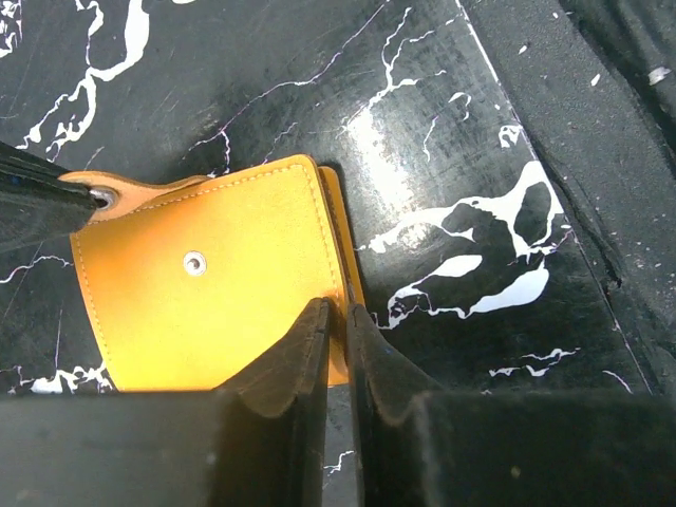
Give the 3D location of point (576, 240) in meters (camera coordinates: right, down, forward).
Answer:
(0.071, -0.004, 0.134)

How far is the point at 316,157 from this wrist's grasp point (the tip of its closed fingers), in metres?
0.053

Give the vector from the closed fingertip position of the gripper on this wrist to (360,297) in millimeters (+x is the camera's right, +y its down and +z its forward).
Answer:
(8, -4, 8)

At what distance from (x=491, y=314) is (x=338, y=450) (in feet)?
0.257

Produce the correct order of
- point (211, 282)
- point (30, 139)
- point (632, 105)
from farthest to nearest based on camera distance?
1. point (30, 139)
2. point (211, 282)
3. point (632, 105)

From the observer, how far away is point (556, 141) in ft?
0.450

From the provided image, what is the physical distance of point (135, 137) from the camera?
0.184 metres

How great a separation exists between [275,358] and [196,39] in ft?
0.428

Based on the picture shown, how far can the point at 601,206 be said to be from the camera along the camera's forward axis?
0.137m

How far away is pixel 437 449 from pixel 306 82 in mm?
145

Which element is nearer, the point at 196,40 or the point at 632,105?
the point at 632,105

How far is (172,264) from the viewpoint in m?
0.163

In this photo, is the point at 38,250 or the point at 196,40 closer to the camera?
the point at 196,40

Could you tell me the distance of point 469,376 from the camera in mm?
150

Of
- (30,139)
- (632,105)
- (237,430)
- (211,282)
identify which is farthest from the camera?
(30,139)

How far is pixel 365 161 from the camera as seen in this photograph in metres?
0.152

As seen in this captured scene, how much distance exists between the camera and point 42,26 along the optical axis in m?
0.193

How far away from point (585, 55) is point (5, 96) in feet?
0.769

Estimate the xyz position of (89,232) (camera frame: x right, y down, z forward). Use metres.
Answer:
(-0.092, -0.008, 0.170)

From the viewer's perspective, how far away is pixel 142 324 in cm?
17.1

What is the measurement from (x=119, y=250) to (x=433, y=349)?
0.118 meters

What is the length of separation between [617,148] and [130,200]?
144 mm

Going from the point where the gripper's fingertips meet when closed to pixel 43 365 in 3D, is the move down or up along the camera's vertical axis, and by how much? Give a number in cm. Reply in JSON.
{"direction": "down", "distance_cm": 3.6}

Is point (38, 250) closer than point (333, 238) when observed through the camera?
No

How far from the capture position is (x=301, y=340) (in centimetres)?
10.5

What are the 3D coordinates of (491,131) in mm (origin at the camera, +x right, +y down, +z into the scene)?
(47, -37, 138)

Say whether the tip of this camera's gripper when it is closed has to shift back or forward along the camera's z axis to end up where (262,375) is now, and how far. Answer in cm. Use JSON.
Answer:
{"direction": "back", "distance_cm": 6.4}
